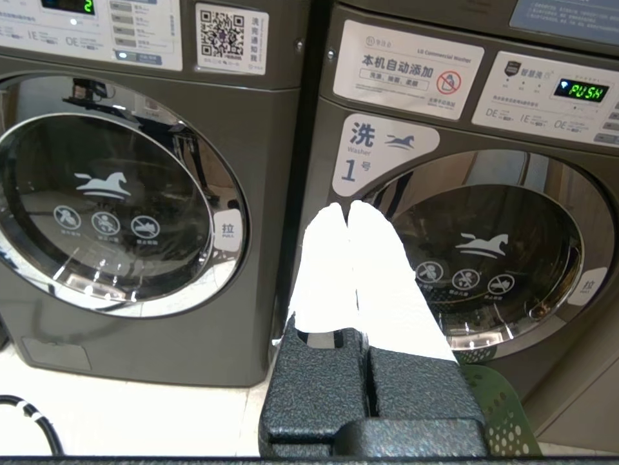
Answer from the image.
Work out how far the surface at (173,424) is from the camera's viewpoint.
About 107.0 cm.
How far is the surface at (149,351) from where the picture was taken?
About 103.9 cm.
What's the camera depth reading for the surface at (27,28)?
About 58.2 cm.
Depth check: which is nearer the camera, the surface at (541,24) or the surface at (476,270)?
The surface at (541,24).
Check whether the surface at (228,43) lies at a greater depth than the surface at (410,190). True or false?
False.
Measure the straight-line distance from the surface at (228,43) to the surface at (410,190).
About 36.1 cm.
